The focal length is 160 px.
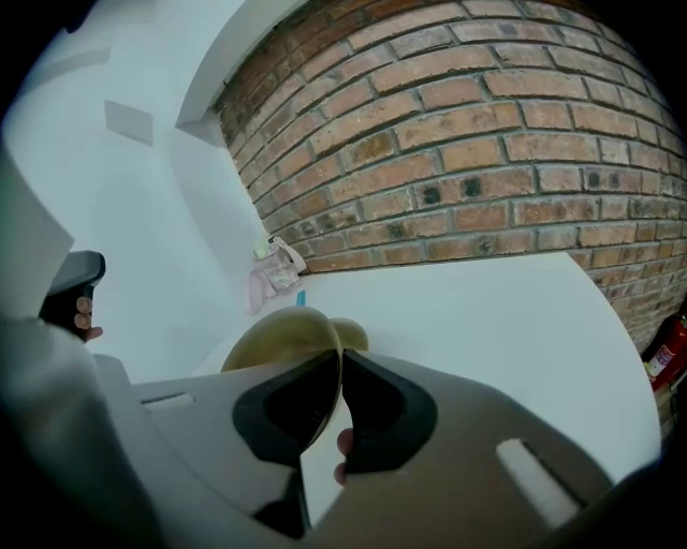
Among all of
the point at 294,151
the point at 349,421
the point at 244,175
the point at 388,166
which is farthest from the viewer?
the point at 244,175

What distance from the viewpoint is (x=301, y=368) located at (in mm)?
78

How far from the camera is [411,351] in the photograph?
7.79 inches

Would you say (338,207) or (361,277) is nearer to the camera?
(338,207)

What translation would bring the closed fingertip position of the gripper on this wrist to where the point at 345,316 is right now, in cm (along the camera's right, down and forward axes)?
(1.1, 3.6, 20.4)

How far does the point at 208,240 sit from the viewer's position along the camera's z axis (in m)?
0.392

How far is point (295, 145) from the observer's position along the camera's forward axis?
32.4cm

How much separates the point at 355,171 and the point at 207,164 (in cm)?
48.2

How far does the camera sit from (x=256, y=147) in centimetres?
36.6

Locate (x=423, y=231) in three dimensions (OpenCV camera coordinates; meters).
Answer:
(0.170, -0.086, 0.316)

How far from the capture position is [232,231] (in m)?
0.451

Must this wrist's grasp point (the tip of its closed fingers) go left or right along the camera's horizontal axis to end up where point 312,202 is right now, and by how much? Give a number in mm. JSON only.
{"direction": "left", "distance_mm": 71}

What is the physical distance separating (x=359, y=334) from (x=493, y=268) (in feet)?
0.964

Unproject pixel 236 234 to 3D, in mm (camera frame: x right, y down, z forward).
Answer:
(-344, -121, 463)

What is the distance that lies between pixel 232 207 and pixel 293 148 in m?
0.283

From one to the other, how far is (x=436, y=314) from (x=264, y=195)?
1.789ft

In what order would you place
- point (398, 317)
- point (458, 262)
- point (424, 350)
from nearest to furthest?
1. point (424, 350)
2. point (398, 317)
3. point (458, 262)

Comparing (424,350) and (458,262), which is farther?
(458,262)

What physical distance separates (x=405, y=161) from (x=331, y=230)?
0.239m

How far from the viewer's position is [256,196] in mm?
468

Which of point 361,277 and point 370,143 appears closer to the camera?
point 370,143

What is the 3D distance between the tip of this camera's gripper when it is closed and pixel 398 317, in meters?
0.183

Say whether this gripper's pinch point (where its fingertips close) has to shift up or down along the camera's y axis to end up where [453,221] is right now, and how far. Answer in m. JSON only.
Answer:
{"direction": "up", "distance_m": 0.153}

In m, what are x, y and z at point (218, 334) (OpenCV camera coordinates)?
(-0.363, 0.183, 0.386)

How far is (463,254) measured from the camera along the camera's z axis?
0.983 feet

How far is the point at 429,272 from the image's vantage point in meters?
0.321

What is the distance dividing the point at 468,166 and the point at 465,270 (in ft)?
0.649
